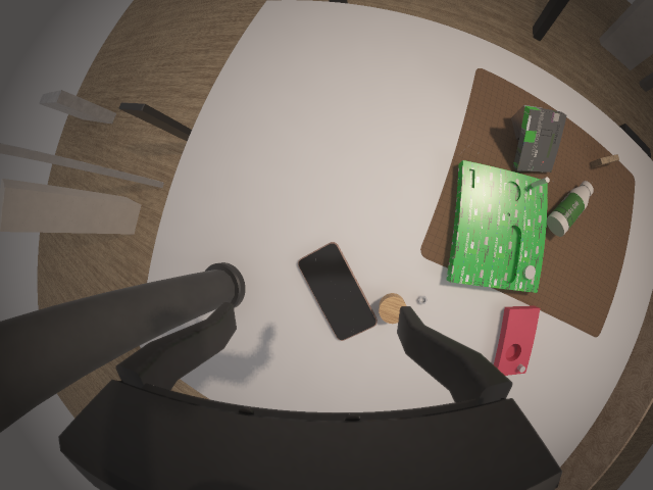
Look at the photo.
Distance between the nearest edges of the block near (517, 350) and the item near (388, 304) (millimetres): 183
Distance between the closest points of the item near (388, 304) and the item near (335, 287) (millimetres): 10
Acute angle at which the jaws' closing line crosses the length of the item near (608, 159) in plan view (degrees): 16
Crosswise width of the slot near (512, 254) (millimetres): 28
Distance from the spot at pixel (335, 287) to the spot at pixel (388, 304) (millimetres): 90
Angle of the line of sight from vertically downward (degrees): 11
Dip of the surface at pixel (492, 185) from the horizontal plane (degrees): 0
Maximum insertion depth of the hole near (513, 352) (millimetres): 16
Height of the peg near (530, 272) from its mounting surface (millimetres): 6
